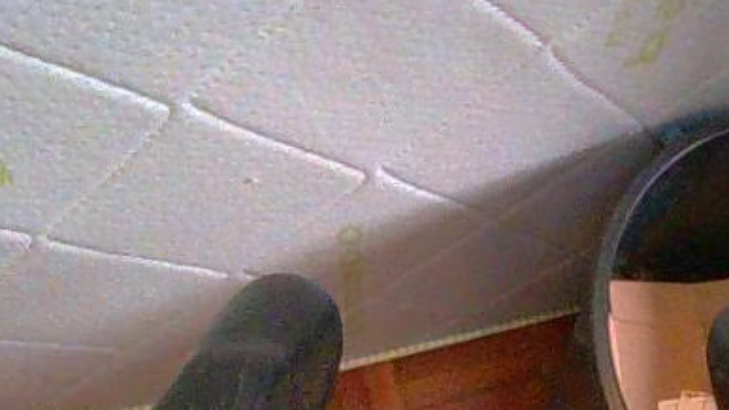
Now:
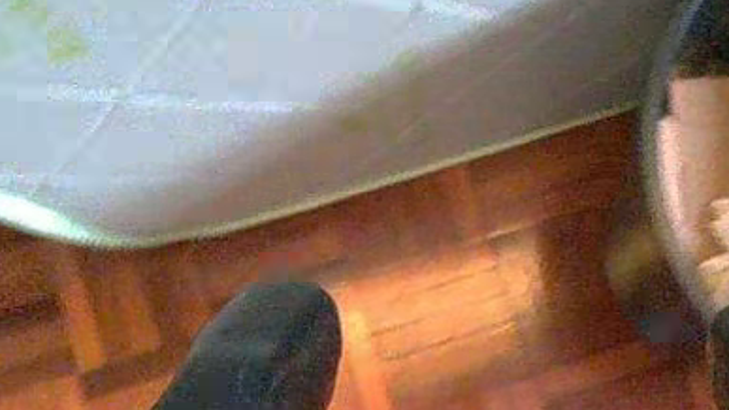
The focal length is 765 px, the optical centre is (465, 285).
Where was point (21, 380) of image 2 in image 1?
out of view
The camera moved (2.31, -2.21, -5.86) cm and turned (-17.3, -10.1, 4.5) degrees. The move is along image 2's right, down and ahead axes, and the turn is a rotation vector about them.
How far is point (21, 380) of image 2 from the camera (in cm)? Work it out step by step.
In image 1: out of view, so can't triangulate
Estimated depth ≈ 62.3 cm
